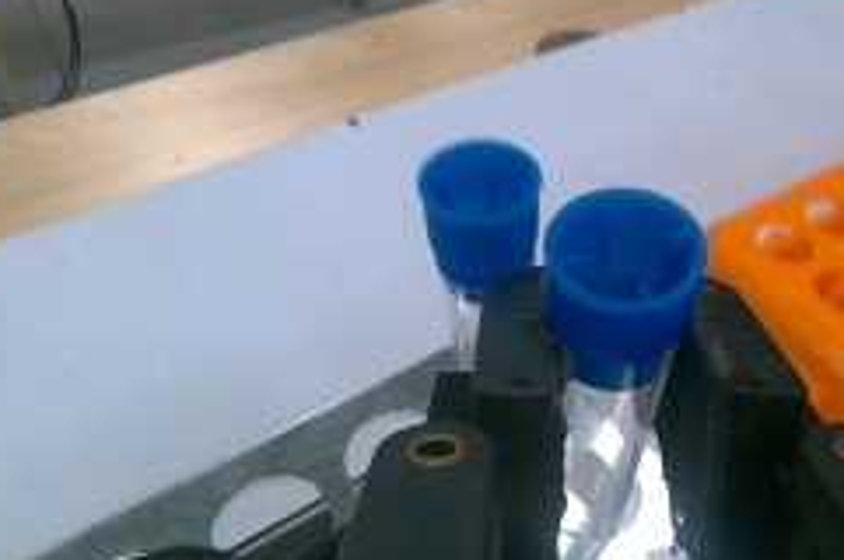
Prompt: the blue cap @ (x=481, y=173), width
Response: My estimate is 1.2 centimeters.

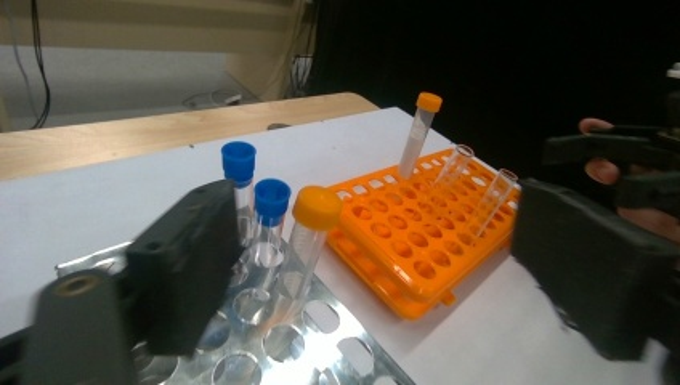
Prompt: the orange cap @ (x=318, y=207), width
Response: My estimate is 1.9 centimeters.

